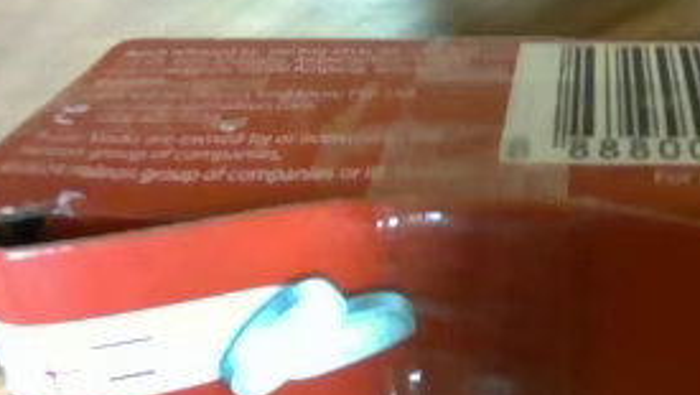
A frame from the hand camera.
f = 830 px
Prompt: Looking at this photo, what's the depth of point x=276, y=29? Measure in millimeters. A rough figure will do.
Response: 140 millimetres

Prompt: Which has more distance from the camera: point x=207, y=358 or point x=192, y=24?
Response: Point x=192, y=24

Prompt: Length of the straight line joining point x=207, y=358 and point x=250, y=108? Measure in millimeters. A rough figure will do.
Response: 20 millimetres

